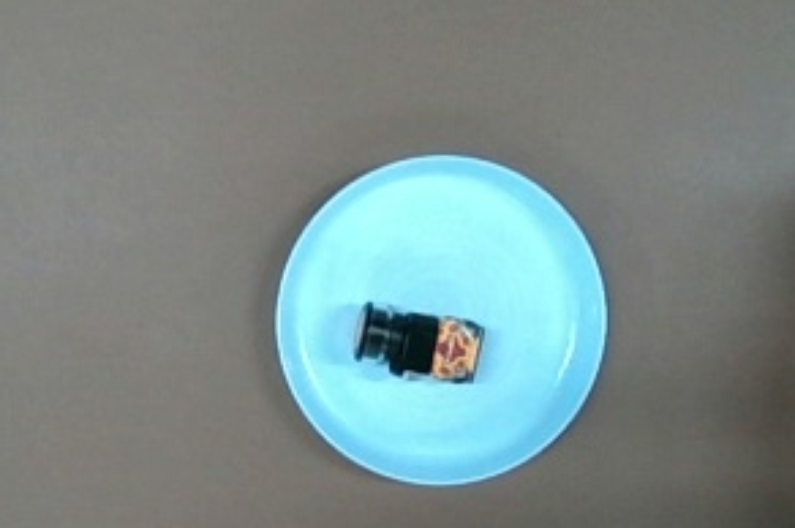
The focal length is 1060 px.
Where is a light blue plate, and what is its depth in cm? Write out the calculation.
Position in the image: (447, 238)
Endpoints: (276, 319), (605, 319)
Size in the image = 605 - 276 = 329 px
Physical size ≈ 18.7 cm
Distance from the camera = focal length * physical size / size in the image = 1060 * 18.7 / 329 = 60.2 cm
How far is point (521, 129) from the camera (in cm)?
60.6
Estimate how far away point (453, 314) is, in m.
0.610
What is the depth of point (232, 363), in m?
0.613
